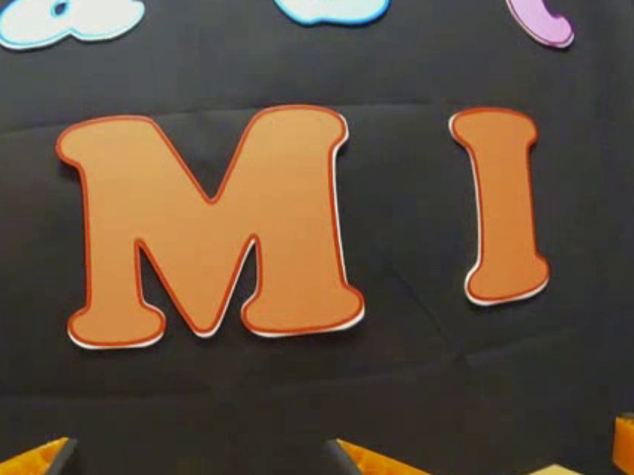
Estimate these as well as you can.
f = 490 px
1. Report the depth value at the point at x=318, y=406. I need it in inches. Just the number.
25.6
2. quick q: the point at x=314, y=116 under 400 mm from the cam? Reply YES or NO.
NO.
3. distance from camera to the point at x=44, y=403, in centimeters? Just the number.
54.9
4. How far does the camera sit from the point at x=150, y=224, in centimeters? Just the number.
59.4
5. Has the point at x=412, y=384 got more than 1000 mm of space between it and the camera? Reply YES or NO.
NO.
